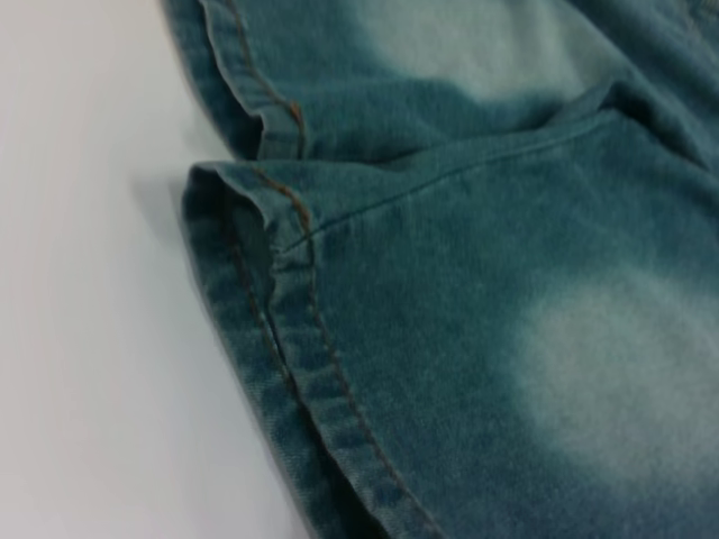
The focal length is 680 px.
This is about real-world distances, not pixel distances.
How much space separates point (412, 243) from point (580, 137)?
121 mm

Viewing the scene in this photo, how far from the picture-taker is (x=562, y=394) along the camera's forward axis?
257 millimetres

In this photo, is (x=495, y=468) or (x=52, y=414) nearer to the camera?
(x=52, y=414)

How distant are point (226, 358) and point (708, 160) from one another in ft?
0.951

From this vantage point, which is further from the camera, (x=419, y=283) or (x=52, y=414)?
(x=419, y=283)

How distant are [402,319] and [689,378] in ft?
0.474

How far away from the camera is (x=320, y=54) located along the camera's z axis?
28.8 centimetres

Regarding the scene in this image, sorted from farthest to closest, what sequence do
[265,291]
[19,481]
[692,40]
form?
[692,40], [265,291], [19,481]

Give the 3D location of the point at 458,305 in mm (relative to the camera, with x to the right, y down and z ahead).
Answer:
(40, 12, 253)

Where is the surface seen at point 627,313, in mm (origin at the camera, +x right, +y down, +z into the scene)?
(120, 18, 300)

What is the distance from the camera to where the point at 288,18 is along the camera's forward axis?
0.289 meters

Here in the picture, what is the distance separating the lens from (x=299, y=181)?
23.4 cm

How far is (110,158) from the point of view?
0.218 m

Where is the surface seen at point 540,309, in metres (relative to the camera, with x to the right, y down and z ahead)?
(0.075, 0.015, 0.274)

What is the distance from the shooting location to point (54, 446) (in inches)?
6.70

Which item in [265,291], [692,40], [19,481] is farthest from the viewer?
[692,40]

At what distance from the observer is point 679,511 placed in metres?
0.257

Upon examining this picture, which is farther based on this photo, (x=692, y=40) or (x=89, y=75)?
(x=692, y=40)

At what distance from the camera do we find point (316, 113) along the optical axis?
0.251m

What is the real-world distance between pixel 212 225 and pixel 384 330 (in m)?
0.067

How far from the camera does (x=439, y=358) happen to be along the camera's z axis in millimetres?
237

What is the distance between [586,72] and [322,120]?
199mm
